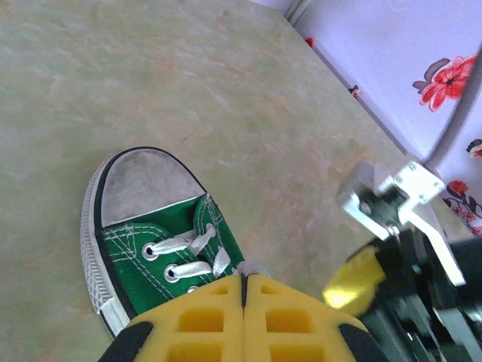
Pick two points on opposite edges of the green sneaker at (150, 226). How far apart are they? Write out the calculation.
True size: about 8.3 cm
Edge pixels: (82, 262), (210, 196)
Size in the image = sqrt((210 - 82)^2 + (262 - 196)^2) = 144 px
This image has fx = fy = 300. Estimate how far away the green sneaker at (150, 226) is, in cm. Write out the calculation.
Distance from the camera = focal length * true size / size in the image = 300 * 8.3 / 144 = 17.3 cm
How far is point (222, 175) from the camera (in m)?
0.28
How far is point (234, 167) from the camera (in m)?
0.29
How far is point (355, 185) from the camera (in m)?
0.18
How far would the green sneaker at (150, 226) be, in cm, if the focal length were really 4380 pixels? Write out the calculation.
Distance from the camera = focal length * true size / size in the image = 4380 * 8.3 / 144 = 252.5 cm
